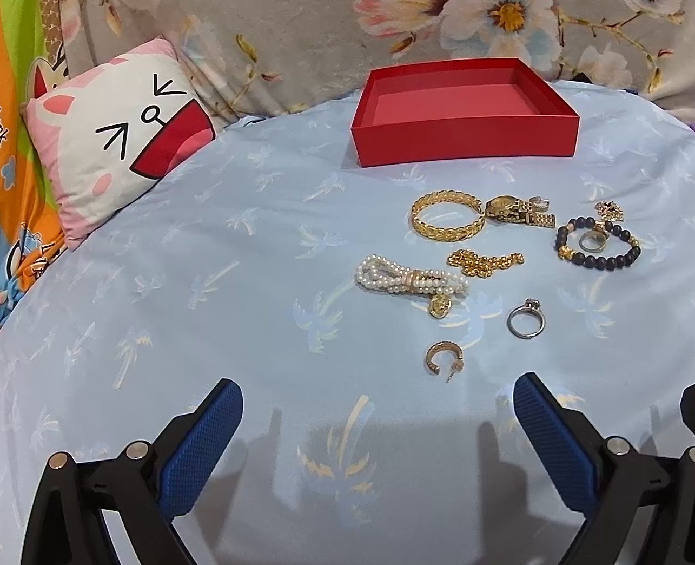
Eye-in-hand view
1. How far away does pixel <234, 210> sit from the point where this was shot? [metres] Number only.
0.34
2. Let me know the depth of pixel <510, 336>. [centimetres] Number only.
15
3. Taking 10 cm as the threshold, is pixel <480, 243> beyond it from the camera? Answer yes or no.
yes
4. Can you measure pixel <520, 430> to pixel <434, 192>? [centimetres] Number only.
20
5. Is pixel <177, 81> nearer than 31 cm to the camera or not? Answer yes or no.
no
